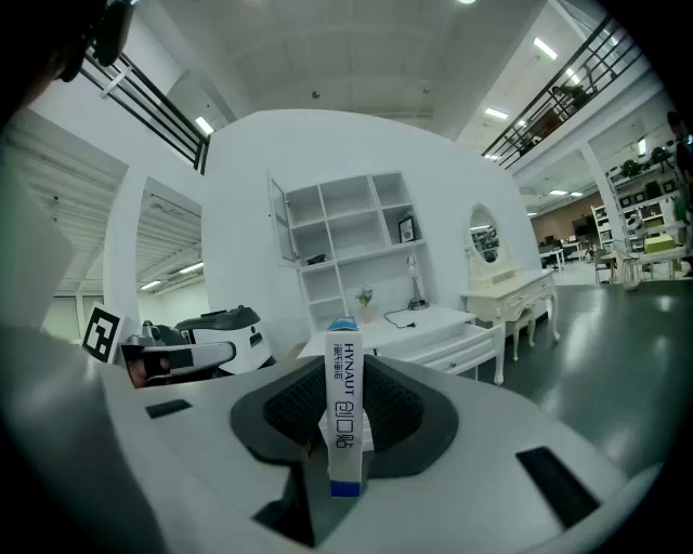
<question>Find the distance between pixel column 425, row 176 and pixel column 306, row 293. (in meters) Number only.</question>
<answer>1.59</answer>
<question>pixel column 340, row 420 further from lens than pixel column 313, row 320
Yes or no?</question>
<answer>No</answer>
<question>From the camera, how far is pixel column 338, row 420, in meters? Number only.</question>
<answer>0.08</answer>
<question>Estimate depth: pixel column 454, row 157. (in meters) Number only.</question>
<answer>1.41</answer>
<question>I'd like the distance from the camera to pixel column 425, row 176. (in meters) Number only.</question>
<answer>1.40</answer>
